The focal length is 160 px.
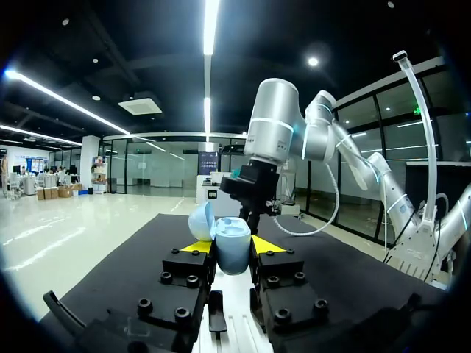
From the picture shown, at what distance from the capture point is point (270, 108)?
0.928ft

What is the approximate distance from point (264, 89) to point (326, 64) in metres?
2.427

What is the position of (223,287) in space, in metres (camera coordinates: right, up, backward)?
(-0.026, -0.195, -0.229)

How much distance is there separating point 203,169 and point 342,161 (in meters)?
3.480

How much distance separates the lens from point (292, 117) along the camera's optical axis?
0.951 feet

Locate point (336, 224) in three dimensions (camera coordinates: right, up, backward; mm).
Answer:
(1829, -843, -2360)

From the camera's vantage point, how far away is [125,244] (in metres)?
0.337

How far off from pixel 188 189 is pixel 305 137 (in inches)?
176.27

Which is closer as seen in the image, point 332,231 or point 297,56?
point 297,56

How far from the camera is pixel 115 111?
109.90 inches

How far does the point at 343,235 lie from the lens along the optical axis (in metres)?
1.920

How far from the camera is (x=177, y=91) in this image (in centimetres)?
255.8

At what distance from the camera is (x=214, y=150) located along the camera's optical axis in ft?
15.136

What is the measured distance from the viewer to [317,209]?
307.9 centimetres

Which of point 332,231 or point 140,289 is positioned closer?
point 140,289

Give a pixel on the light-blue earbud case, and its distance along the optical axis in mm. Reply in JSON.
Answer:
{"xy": [233, 250], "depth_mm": 100}

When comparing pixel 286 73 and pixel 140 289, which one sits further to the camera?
pixel 286 73

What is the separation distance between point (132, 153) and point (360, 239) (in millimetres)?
6140
